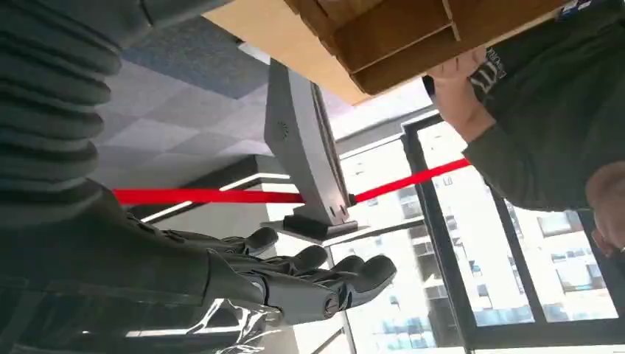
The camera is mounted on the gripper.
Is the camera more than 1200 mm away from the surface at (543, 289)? Yes
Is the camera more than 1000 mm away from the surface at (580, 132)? No
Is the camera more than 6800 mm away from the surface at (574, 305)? No
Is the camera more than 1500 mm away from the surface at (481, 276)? Yes
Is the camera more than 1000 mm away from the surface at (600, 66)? No
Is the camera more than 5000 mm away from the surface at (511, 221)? No
